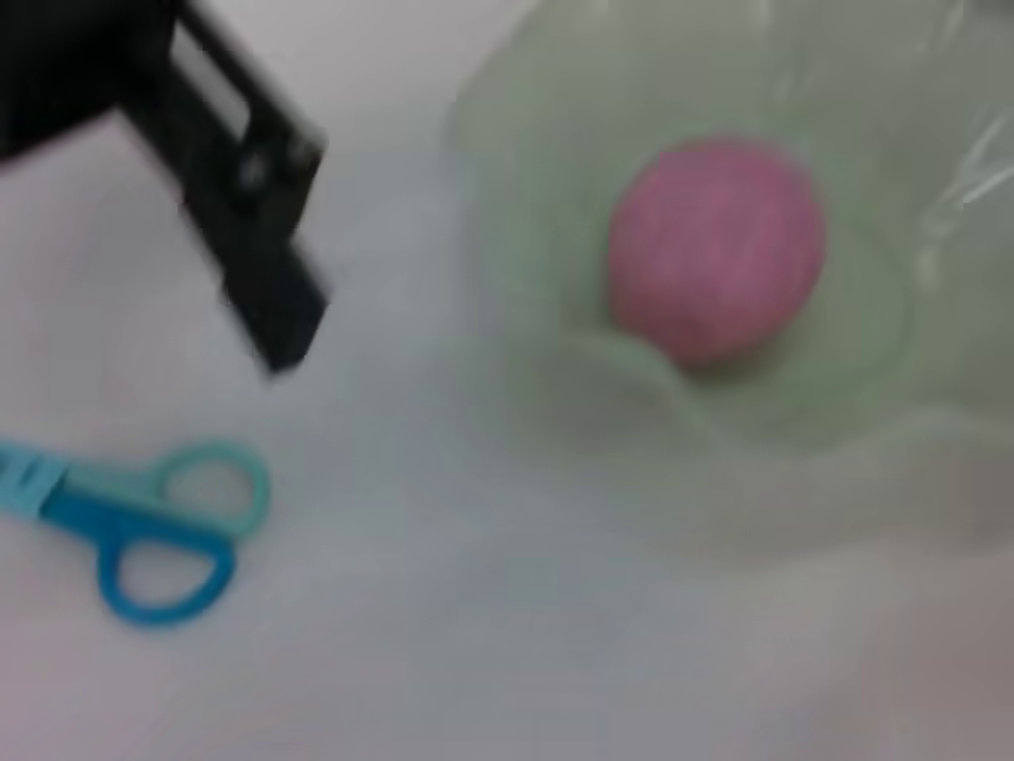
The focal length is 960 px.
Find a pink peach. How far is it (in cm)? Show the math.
Pixel: (716, 248)
Opposite edges: (626, 192), (800, 305)
Size in pixels = √((800 - 626)² + (305 - 192)²) = 207 px
Real size ≈ 6.0 cm
Depth = focal length × real size / size in pixels = 960 × 6.0 / 207 = 27.8 cm
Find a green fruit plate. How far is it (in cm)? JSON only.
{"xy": [854, 398], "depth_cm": 29.9}
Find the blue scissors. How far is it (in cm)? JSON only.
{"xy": [152, 533], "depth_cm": 25.8}
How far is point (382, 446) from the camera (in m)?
0.282
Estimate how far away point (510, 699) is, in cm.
23.9
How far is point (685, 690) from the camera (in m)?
0.242
